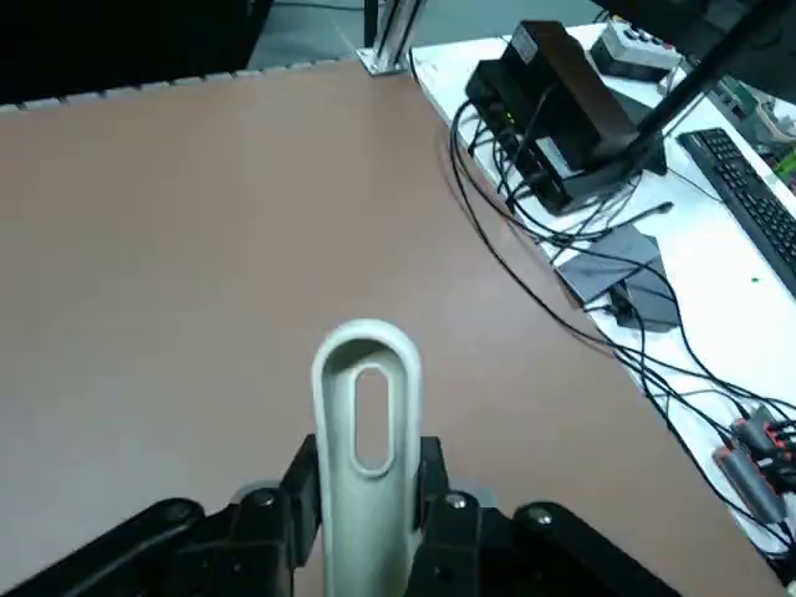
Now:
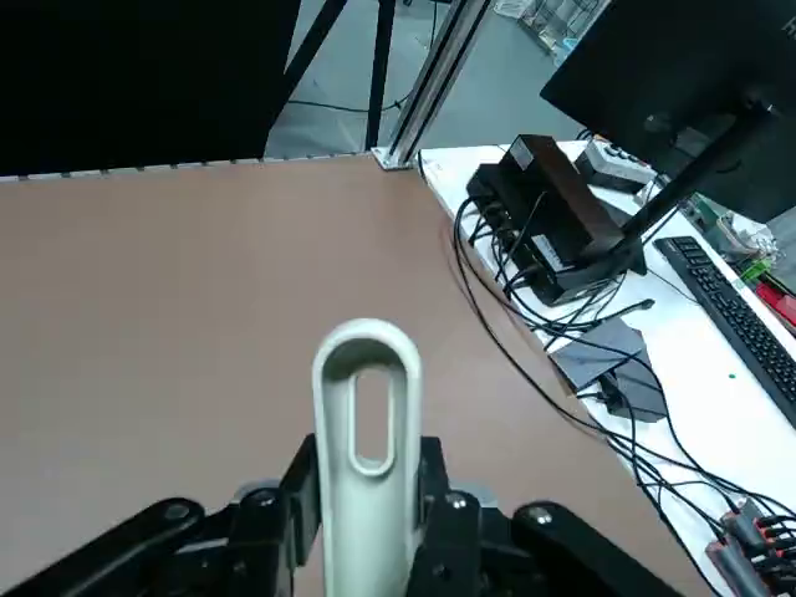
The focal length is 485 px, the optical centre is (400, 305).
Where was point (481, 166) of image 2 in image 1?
[481, 62]
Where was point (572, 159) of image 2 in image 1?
[586, 47]
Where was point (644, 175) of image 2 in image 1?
[669, 60]
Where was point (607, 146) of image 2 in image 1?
[627, 28]
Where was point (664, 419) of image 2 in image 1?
[677, 329]
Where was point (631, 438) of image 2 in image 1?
[640, 350]
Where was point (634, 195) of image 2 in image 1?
[658, 85]
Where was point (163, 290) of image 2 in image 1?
[139, 227]
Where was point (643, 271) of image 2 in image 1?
[662, 171]
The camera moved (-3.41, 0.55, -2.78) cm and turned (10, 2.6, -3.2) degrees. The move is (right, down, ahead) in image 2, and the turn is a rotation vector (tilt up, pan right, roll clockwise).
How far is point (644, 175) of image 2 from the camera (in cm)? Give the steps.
In image 1: (669, 60)
Lens distortion: small
With the camera's turn undone = (669, 60) rotated by (-10, -2.6, 3.2) degrees = (635, 176)
Disparity in x = 635 − 644 = -9 px, too small to triangulate
Depth by eye ≈ 109.7 cm
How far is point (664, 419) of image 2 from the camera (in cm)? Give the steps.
In image 1: (677, 329)
Lens distortion: small
With the camera's turn undone = (677, 329) rotated by (-10, -2.6, 3.2) degrees = (651, 429)
Disparity in x = 651 − 664 = -13 px
Pixels from centre = 651 − 400 = 251 px
Depth = (focal length × move right − pixels from centre × move ahead) / disparity = (485 × (-3.41) − 251 × (-2.78)) / (-13) = (-1653.85 − (-697.78)) / (-13) = -956.07 / (-13) = 73.5 cm
